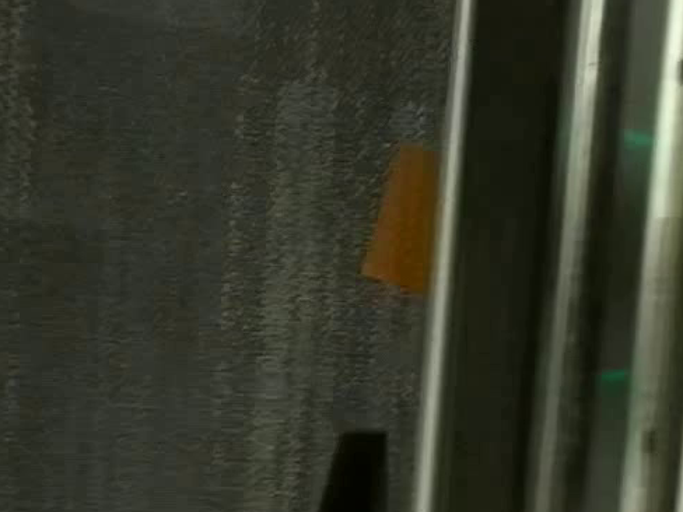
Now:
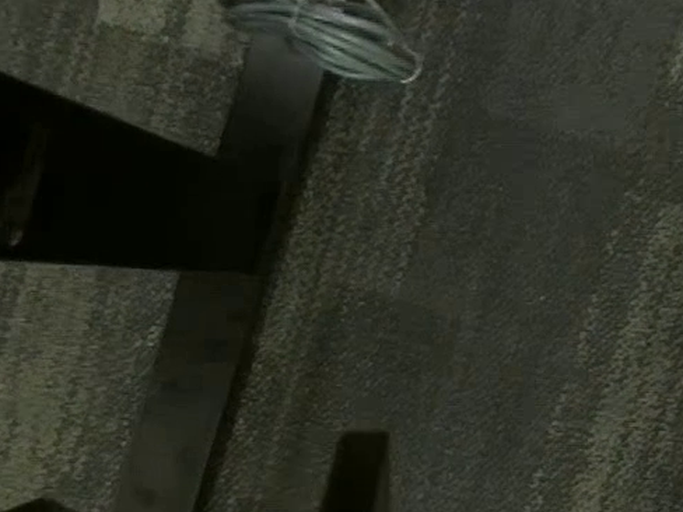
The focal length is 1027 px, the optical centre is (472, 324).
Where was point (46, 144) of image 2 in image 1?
out of view
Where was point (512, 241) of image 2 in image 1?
[139, 141]
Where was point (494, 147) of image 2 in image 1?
[97, 47]
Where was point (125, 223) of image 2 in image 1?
out of view
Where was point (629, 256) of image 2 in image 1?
[259, 138]
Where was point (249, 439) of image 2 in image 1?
out of view
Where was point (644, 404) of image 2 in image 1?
[304, 277]
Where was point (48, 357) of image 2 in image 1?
out of view
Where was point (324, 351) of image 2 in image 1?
out of view
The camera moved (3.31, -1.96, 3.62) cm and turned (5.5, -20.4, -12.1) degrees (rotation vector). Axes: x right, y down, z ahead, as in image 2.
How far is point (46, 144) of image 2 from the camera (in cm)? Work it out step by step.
Match in image 1: out of view, so can't triangulate
Depth by eye ≈ 46.0 cm
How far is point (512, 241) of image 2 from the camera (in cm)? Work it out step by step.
Match in image 1: (139, 141)
Lens distortion: small
Without the rotation = (139, 141) rotated by (-5.5, 20.4, 12.1) degrees = (548, 223)
Shift in x = 548 - 512 = 36 px
Pixels from centre = 548 - 472 = 76 px
Depth = (focal length × move right - pixels from centre × move ahead) / shift = (1027 × 3.31 - 76 × 3.62) / 36 = (3399.37 - 275.12) / 36 = 3124.25 / 36 = 86.8 cm
